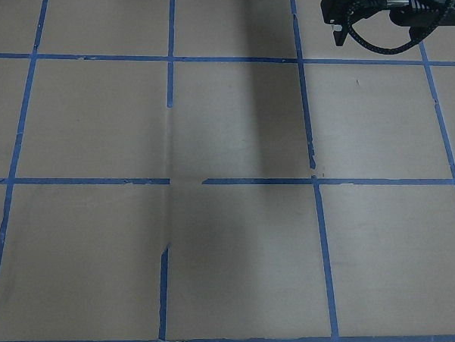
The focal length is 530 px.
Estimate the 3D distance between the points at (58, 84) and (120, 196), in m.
0.241
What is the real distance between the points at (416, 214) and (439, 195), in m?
0.057
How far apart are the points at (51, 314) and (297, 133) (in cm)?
47.6
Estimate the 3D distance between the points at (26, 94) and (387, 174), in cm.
62.9
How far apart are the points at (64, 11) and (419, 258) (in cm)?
75.8
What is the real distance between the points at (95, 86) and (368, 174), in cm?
49.1
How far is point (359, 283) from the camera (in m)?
0.789
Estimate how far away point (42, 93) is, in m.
0.920
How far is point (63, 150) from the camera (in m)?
0.871
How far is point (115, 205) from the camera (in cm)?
82.9
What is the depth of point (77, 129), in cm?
89.4
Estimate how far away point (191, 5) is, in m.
1.034
